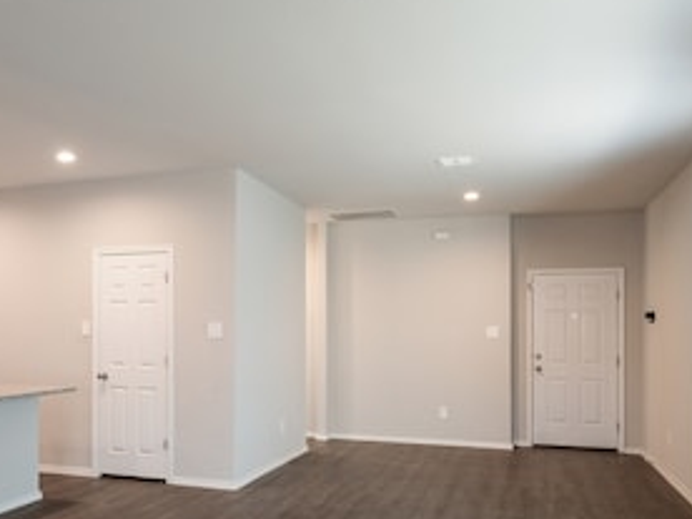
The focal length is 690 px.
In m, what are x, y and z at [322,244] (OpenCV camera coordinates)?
(-0.36, -0.15, 8.99)

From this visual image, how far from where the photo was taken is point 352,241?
9062 mm

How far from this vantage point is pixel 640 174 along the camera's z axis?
6680 mm

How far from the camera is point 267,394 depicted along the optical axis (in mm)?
6629

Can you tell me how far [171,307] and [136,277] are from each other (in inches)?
18.2

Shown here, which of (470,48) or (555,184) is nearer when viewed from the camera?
(470,48)

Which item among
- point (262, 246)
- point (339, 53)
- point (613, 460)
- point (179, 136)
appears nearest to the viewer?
point (339, 53)

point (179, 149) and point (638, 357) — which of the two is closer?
point (179, 149)

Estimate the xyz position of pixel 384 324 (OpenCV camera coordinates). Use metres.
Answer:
(0.44, 0.87, 8.87)

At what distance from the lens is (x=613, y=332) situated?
27.9 ft

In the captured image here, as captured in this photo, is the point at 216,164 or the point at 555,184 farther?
the point at 555,184

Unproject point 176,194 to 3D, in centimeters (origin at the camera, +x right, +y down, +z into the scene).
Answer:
(-155, -56, 614)

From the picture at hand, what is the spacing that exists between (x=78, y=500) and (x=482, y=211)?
5607mm

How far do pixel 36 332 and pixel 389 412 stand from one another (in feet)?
14.6

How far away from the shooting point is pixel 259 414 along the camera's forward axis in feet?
21.0

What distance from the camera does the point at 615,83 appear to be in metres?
4.26

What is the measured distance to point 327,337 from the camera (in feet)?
29.1

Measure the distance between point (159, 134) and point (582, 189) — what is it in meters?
4.35

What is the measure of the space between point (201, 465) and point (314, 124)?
307 centimetres

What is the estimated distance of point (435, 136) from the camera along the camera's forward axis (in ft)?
17.2

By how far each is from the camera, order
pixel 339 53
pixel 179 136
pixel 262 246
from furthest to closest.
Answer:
pixel 262 246
pixel 179 136
pixel 339 53

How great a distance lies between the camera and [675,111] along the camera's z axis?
4854 mm

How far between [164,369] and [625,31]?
432 cm
